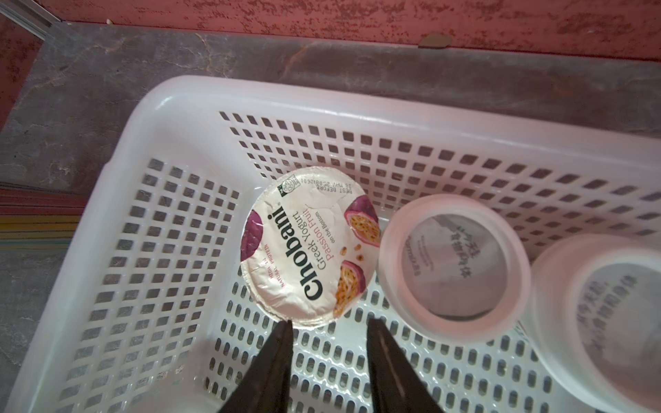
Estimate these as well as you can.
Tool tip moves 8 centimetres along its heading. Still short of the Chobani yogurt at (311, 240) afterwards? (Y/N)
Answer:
N.
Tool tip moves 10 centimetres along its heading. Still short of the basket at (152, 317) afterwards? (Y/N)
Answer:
N.
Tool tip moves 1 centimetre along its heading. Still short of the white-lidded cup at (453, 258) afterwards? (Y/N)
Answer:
Y.
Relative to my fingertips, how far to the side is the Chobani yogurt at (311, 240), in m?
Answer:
0.011 left
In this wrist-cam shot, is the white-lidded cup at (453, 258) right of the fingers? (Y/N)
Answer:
Y.
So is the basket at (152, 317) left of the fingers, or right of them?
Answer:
left
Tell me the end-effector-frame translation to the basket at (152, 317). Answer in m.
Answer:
0.129 left, 0.059 down, 0.054 forward
